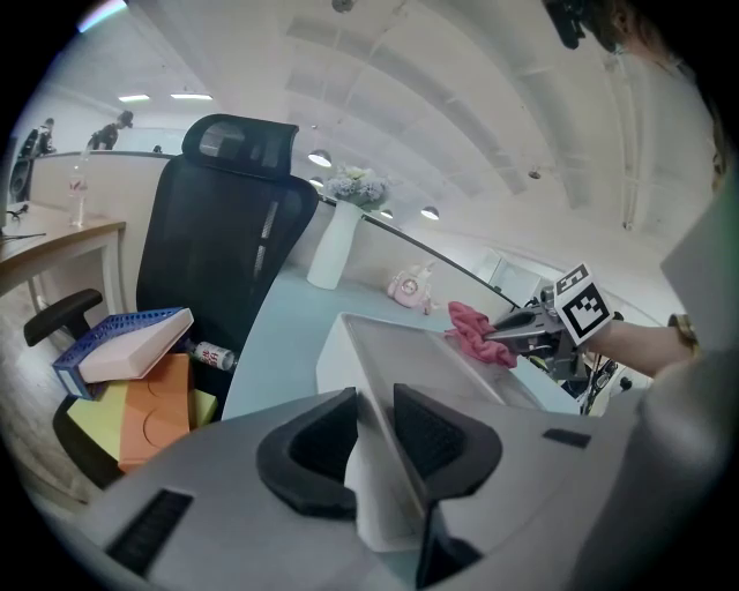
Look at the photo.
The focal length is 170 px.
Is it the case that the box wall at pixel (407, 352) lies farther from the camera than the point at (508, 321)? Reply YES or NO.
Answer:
NO
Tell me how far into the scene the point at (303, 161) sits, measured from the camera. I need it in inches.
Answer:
160.6
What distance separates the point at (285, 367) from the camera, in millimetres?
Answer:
188
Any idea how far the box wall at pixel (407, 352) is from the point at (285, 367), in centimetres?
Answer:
14.2
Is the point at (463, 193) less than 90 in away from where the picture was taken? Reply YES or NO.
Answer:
NO
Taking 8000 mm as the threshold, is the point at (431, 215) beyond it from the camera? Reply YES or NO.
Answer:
NO
